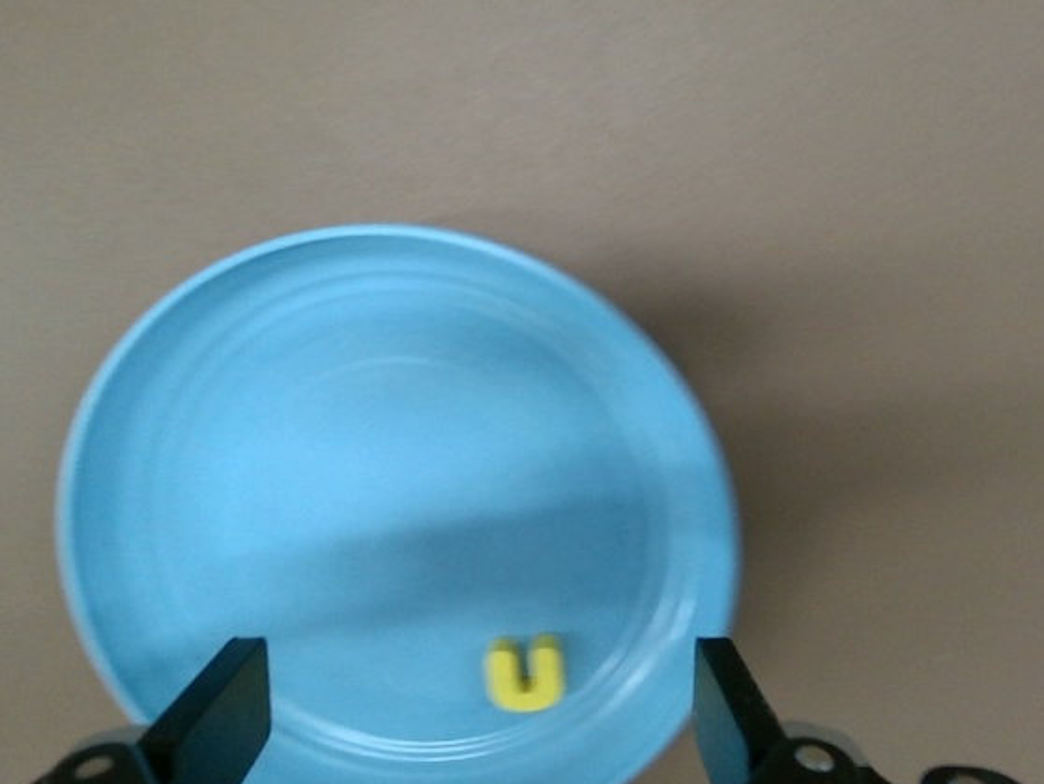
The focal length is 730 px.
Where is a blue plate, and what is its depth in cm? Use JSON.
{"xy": [300, 406], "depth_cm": 22.1}
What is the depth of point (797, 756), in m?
0.104
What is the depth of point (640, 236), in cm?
21.1
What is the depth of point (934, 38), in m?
0.197
